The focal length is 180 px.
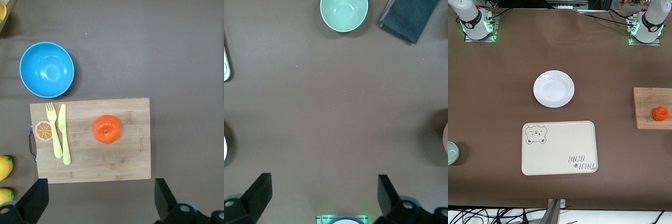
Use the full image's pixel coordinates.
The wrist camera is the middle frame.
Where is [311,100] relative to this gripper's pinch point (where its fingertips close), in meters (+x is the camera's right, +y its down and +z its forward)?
(-0.068, -0.098, 0.406)

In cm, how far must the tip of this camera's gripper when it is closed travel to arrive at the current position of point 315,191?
54.7

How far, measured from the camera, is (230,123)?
60.9cm

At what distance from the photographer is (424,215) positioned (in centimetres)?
10.0

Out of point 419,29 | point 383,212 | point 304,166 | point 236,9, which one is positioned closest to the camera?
point 383,212

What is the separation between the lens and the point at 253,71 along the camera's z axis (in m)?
0.558

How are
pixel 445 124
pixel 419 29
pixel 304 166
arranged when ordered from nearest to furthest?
1. pixel 419 29
2. pixel 445 124
3. pixel 304 166

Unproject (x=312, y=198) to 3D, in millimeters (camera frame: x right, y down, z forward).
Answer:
(-85, 320, 664)

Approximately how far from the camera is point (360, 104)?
22.19 inches

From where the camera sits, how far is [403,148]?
59.1cm

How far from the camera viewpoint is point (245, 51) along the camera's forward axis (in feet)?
1.788

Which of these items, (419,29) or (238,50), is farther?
(238,50)

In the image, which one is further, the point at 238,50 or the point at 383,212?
the point at 238,50

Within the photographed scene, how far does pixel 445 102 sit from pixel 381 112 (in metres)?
0.198

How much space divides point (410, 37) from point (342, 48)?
0.624 feet

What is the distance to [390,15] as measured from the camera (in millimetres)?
473

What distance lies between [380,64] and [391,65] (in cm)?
3.3

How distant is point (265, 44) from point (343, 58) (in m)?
0.235

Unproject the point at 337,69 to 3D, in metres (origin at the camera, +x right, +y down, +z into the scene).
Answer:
(0.005, -0.126, 0.541)

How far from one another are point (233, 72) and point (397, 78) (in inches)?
19.95

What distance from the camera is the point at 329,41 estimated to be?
52.2 centimetres

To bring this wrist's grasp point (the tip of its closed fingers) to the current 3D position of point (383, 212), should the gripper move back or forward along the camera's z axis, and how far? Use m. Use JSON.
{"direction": "back", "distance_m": 0.038}

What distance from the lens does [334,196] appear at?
65.5cm

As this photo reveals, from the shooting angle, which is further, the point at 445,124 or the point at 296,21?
the point at 445,124

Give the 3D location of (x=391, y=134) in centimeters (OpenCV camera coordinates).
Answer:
(17.9, 7.3, 58.2)

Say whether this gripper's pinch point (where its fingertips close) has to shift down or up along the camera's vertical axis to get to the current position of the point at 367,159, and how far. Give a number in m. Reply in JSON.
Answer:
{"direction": "down", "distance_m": 0.100}

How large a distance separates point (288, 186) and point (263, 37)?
1.679 feet
